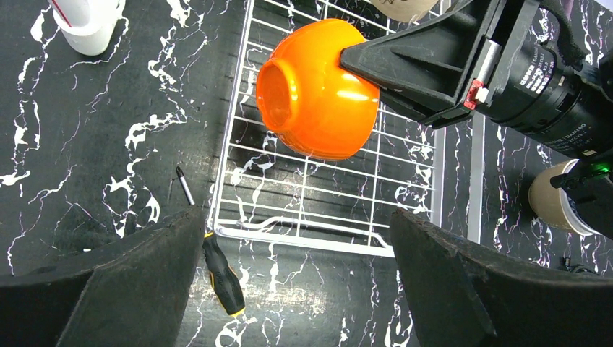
Edge to edge, how wide is the orange bowl at (318, 91)? 0.087 m.
closer one? the orange bowl at (318, 91) / the dish rack at (304, 241) The orange bowl.
Using depth, how far is the orange bowl at (318, 91) from the dish rack at (304, 241)? 0.190 m.
